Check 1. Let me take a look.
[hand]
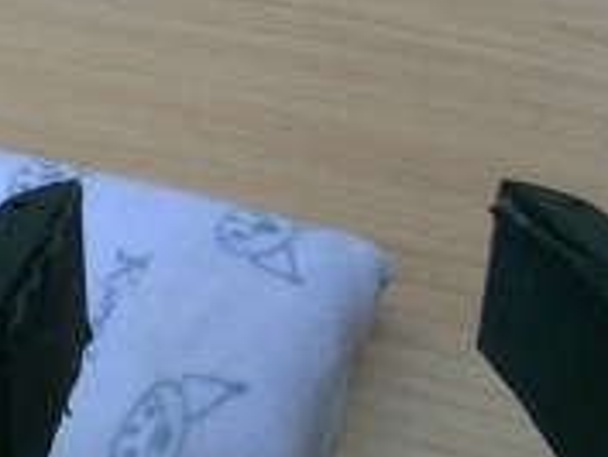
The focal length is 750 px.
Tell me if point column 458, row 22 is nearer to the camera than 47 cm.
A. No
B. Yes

B. Yes

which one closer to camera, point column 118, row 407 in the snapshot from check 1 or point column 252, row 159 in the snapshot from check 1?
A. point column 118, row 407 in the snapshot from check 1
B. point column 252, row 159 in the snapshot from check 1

A. point column 118, row 407 in the snapshot from check 1

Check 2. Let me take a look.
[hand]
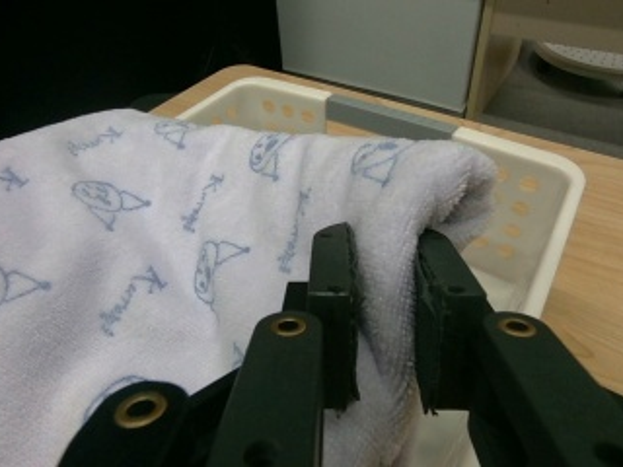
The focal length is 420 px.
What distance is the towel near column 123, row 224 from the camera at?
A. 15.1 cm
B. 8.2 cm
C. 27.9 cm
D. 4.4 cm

A. 15.1 cm

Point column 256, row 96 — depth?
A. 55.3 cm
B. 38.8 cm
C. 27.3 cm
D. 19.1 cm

C. 27.3 cm

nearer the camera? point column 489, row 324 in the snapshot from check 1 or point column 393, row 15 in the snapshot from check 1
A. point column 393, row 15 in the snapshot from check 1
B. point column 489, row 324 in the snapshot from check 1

B. point column 489, row 324 in the snapshot from check 1

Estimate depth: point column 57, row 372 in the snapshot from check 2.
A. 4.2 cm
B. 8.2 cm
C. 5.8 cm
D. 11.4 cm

D. 11.4 cm

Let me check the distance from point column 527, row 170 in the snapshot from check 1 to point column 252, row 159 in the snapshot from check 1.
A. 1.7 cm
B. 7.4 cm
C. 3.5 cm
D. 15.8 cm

B. 7.4 cm

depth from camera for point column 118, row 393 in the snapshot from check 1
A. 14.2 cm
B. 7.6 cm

A. 14.2 cm

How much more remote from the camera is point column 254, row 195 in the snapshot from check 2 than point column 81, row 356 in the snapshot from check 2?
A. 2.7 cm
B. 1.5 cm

A. 2.7 cm

